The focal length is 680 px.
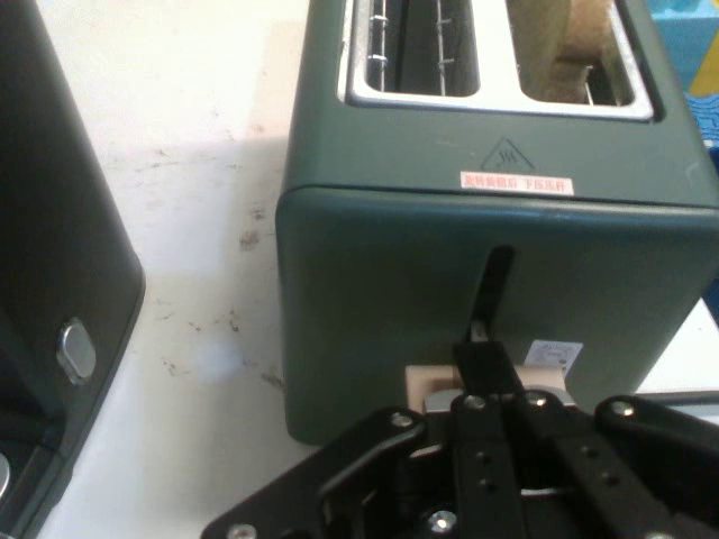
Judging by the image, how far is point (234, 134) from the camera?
428 millimetres

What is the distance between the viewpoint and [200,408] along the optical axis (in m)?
0.31

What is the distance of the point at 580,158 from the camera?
7.42 inches

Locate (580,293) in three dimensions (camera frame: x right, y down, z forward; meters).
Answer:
(0.064, 0.007, 0.199)

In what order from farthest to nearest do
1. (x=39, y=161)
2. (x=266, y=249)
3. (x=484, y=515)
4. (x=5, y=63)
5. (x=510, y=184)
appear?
1. (x=266, y=249)
2. (x=39, y=161)
3. (x=5, y=63)
4. (x=510, y=184)
5. (x=484, y=515)

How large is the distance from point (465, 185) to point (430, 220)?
1.3 centimetres

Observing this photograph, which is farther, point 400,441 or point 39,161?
point 39,161

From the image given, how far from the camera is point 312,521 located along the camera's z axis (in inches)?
4.16

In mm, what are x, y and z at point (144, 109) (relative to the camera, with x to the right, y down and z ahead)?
(-138, -102, 438)

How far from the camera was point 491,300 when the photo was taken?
8.02 inches

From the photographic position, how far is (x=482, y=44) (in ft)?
0.73

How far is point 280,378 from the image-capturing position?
318mm

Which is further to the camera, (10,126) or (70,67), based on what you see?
(70,67)

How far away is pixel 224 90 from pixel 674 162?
33.1cm

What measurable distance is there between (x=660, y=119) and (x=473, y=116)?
57 mm

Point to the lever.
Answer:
(433, 385)

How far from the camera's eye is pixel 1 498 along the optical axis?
254mm

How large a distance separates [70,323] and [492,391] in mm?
185
